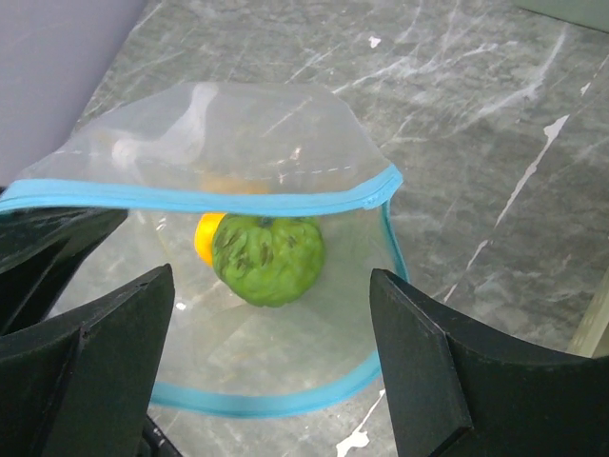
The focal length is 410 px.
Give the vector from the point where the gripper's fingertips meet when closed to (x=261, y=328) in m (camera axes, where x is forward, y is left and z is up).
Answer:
(0.235, 0.029, -0.075)

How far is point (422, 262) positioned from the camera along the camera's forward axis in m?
0.343

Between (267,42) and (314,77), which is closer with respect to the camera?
(314,77)

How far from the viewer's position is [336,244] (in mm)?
367

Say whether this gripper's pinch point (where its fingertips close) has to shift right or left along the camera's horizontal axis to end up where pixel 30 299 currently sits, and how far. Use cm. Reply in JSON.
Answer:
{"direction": "left", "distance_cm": 9.0}

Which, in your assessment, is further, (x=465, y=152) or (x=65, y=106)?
(x=65, y=106)

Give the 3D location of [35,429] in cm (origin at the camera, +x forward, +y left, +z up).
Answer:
(6.7, 4.5, -3.4)

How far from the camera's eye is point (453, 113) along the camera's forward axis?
1.170ft

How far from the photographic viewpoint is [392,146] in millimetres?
371

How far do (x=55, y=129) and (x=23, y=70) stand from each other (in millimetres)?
85

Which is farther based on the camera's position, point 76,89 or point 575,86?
point 76,89

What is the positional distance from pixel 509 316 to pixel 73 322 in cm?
30.5

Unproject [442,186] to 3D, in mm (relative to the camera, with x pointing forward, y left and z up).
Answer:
(349, -114, 35)

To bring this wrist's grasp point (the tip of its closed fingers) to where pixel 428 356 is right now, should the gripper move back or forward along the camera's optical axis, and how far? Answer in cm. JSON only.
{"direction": "back", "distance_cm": 6.0}

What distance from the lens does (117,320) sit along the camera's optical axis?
0.324 feet

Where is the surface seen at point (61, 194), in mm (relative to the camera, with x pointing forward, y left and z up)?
(131, 79, 11)

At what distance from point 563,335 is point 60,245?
0.320 metres

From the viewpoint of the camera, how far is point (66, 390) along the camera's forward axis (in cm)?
7.6

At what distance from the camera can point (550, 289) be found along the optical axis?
30.6 centimetres

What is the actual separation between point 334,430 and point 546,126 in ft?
0.976

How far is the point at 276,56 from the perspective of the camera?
436 millimetres

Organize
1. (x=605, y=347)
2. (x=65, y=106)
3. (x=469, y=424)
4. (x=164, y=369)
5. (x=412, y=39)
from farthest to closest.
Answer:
(x=65, y=106) > (x=164, y=369) > (x=412, y=39) > (x=605, y=347) > (x=469, y=424)

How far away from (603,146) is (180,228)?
38.3 cm

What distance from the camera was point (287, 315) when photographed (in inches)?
14.82

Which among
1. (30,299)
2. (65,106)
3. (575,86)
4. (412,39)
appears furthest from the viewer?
(65,106)

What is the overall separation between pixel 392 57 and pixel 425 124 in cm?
7.7

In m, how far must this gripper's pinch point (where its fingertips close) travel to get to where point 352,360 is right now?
0.226
